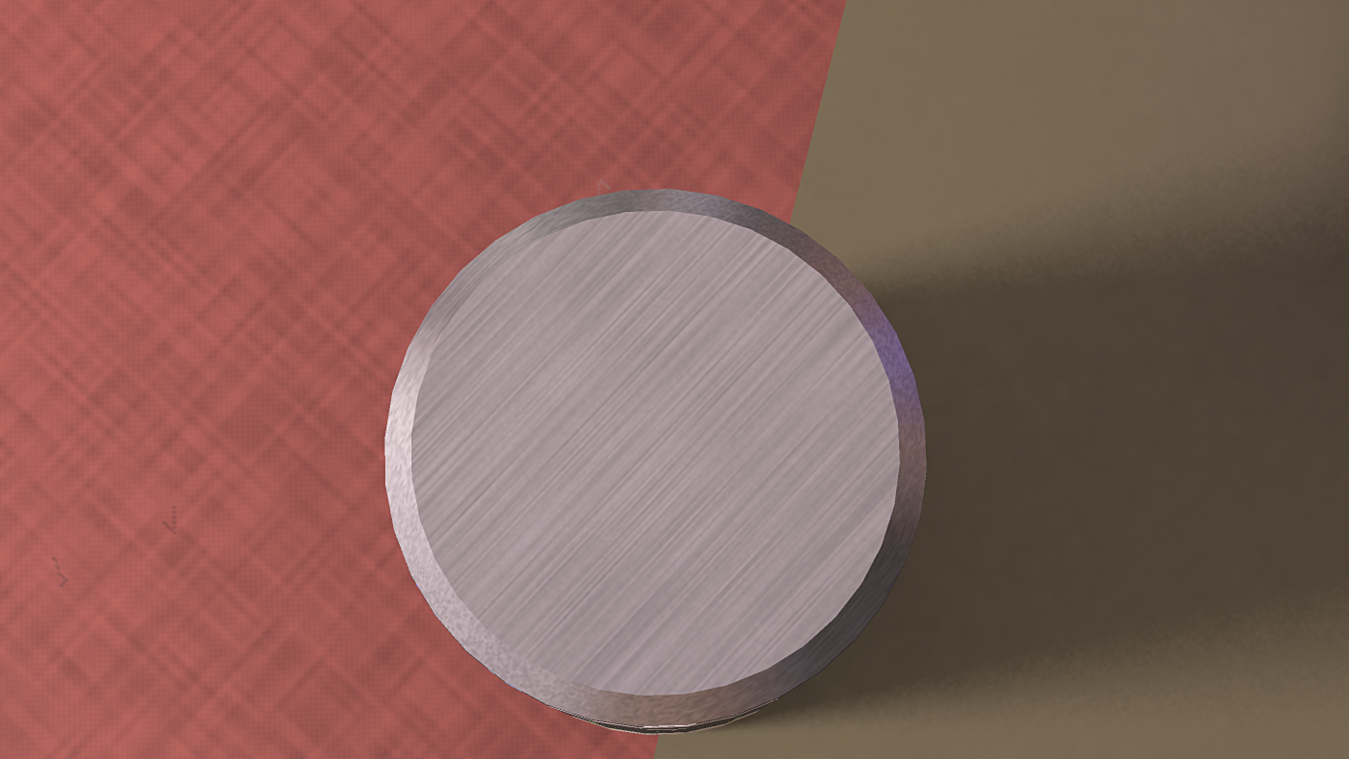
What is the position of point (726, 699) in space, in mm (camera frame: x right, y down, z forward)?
(7, 43, 327)

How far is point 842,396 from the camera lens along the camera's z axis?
0.332 metres

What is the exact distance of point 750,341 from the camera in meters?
0.333

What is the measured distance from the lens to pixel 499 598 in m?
0.327

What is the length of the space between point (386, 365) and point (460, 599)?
0.406 feet

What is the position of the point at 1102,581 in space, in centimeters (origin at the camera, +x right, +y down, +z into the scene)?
(7.6, 3.6, 43.8)

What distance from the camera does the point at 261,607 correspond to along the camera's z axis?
0.438 m

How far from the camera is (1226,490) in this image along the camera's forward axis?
1.444ft

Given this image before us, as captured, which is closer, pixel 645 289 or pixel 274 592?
pixel 645 289

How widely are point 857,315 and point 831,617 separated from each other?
0.135ft

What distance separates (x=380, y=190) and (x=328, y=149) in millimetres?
12

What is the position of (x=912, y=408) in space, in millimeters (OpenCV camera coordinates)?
(32, 4, 334)

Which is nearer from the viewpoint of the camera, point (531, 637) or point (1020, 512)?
point (531, 637)

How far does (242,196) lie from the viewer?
1.474ft

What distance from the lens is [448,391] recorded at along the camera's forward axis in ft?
1.088

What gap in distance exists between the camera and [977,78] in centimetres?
45.2

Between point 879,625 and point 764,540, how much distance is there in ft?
0.370

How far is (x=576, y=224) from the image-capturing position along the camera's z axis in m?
0.335

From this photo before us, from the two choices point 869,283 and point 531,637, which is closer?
point 531,637

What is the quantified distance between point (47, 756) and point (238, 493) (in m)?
0.057
